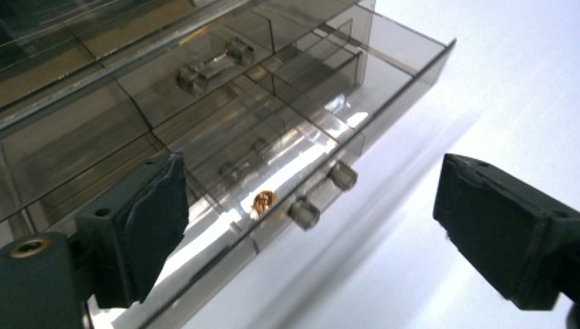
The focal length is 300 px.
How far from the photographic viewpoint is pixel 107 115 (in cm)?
11.2

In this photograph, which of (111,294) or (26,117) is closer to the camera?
(111,294)

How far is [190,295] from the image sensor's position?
103 mm

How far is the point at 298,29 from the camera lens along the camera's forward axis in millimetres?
154

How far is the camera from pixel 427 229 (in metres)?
0.17

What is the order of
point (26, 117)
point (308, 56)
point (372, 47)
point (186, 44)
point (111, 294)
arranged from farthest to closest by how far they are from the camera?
1. point (372, 47)
2. point (308, 56)
3. point (186, 44)
4. point (26, 117)
5. point (111, 294)

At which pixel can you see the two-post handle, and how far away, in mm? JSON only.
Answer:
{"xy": [322, 196], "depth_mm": 129}

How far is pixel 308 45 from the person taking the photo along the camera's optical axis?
0.549 ft

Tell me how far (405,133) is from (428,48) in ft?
0.20

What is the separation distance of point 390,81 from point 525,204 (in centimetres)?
19.1

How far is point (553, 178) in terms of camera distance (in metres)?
0.18

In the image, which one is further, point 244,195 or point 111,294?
point 244,195

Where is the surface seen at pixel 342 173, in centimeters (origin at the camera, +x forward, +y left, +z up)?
(13.2, -2.3, -0.4)

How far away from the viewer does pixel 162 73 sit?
11.7cm

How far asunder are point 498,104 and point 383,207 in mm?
126

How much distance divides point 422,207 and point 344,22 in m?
0.12

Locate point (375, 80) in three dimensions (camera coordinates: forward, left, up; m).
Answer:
(0.241, -0.069, 0.069)

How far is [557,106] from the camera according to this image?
0.21 metres
